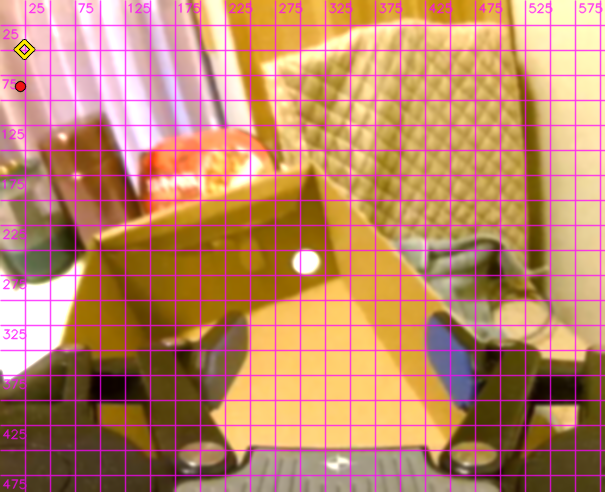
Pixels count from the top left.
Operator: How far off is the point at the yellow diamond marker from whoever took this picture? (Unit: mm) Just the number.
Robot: 1175
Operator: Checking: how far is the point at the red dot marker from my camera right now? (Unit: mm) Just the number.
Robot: 1202
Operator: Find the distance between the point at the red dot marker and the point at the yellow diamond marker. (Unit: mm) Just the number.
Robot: 117
